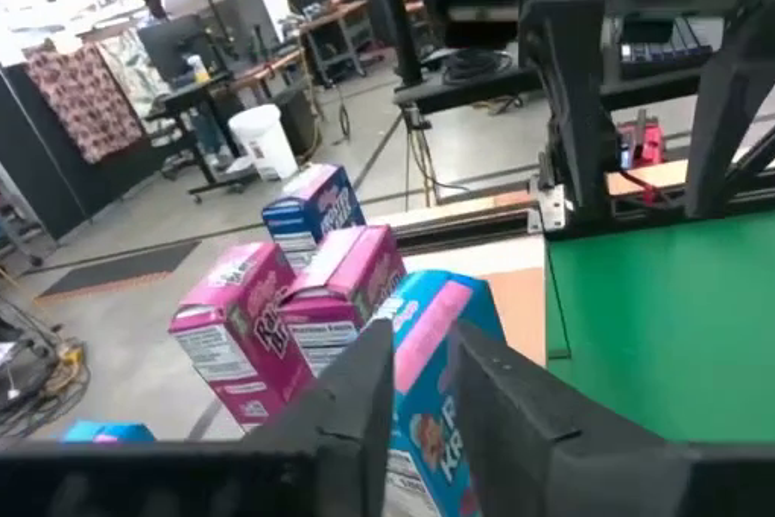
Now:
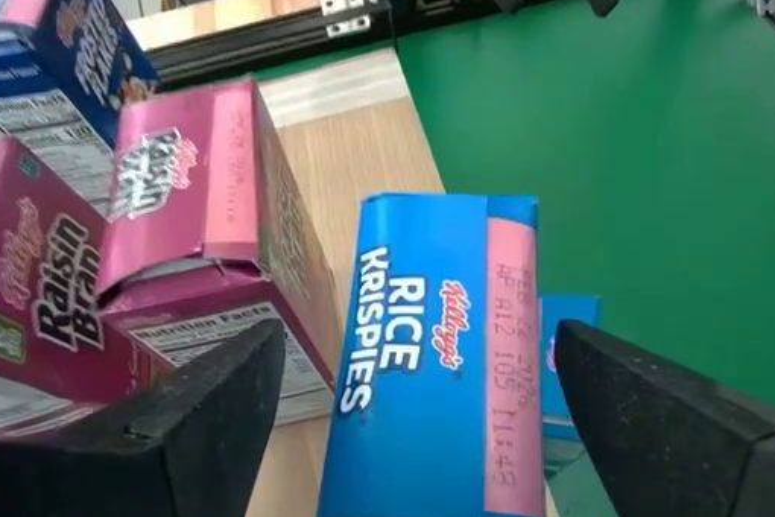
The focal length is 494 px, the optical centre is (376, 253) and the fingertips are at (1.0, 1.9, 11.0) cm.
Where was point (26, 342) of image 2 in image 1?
[248, 332]
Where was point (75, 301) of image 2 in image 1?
[276, 328]
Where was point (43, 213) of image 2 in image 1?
[278, 281]
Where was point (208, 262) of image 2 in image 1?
[327, 293]
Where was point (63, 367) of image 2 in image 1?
[260, 354]
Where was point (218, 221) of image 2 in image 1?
[338, 275]
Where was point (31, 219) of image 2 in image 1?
[271, 281]
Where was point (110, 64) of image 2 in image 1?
[342, 224]
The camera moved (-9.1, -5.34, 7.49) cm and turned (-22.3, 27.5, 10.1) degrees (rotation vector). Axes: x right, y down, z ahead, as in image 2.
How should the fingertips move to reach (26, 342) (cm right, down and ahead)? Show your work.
Match in image 1: (248, 332)
Lens distortion: small
Corrected for the turn = (248, 332) rotated by (22.3, -27.5, -10.1) degrees = (-68, 182)
Parallax in y = 182 - 342 = -160 px
Pixels from centre = 182 - 253 = -71 px
Depth = (focal length × move down - pixels from centre × move ahead) / parallax = (494 × (-5.34) - (-71) × 7.49) / (-160) = (-2637.96 - (-531.79)) / (-160) = -2106.17 / (-160) = 13.2 cm
Right of the camera = (x - centre x) × depth / focal length = (26 - 376) × 13.2 / 494 = -9.4 cm
Down from the camera = (y - centre y) × depth / focal length = (342 - 253) × 13.2 / 494 = 2.4 cm
Offset = (right, down, depth) - fingertips = (-9.4, 2.4, 13.2) - (1.0, 1.9, 11.0) = (-10.4, 0.5, 2.2) cm
Between the fingers? no
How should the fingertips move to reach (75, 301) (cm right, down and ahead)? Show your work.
Match in image 1: (276, 328)
Lens distortion: small
Corrected for the turn = (276, 328) rotated by (22.3, -27.5, -10.1) degrees = (-27, 171)
Parallax in y = 171 - 301 = -130 px
Pixels from centre = 171 - 253 = -82 px
Depth = (focal length × move down - pixels from centre × move ahead) / parallax = (494 × (-5.34) - (-82) × 7.49) / (-130) = (-2637.96 - (-614.18)) / (-130) = -2023.78 / (-130) = 15.6 cm
Right of the camera = (x - centre x) × depth / focal length = (75 - 376) × 15.6 / 494 = -9.5 cm
Down from the camera = (y - centre y) × depth / focal length = (301 - 253) × 15.6 / 494 = 1.5 cm
Offset = (right, down, depth) - fingertips = (-9.5, 1.5, 15.6) - (1.0, 1.9, 11.0) = (-10.5, -0.4, 4.6) cm
Between the fingers? no
